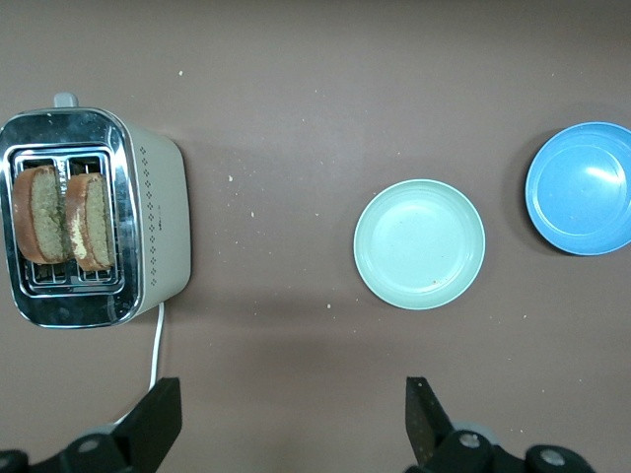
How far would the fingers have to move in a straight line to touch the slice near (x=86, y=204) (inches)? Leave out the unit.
12.8
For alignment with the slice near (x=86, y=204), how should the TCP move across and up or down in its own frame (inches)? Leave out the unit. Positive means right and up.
[-8.8, 3.1]
